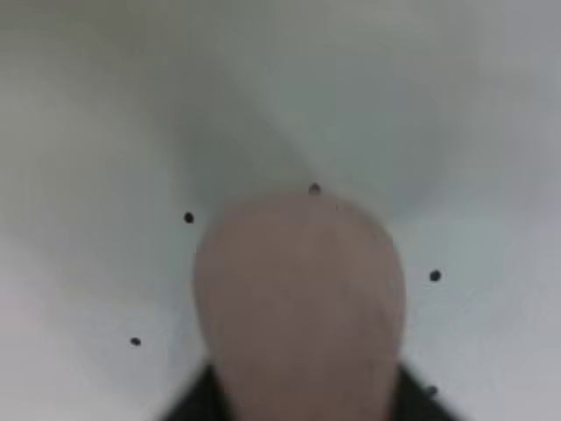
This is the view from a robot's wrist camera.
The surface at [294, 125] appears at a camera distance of 12 centimetres.
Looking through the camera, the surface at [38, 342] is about 13 centimetres away.
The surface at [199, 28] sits 11 centimetres from the camera.
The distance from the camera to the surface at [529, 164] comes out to 12 centimetres.
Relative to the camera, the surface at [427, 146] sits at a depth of 12 centimetres.
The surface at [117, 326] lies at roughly 13 centimetres from the camera.
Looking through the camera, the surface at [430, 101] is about 12 centimetres away.
